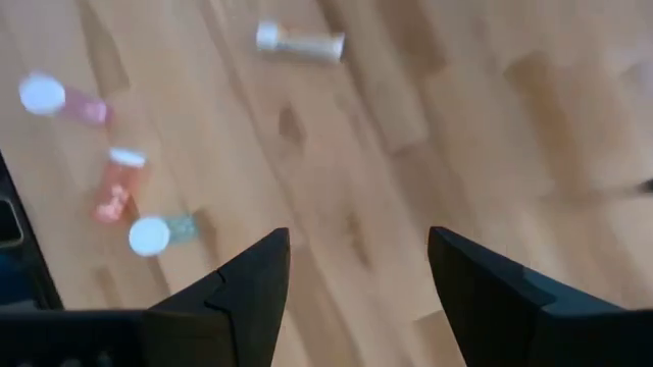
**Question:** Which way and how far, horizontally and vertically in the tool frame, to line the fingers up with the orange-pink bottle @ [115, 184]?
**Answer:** 19.9 centimetres to the left; 4.4 centimetres down.

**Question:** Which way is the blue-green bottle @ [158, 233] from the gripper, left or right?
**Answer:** Left.

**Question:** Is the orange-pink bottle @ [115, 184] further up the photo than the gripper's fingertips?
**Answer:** Yes.

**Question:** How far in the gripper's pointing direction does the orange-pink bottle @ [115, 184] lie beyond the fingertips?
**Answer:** 16.9 centimetres.

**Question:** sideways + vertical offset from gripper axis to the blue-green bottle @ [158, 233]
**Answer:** 13.4 centimetres to the left; 6.0 centimetres down.

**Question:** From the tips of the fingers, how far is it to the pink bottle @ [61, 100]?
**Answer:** 25.6 centimetres.

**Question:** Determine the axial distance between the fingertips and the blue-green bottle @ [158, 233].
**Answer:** 10.9 centimetres.

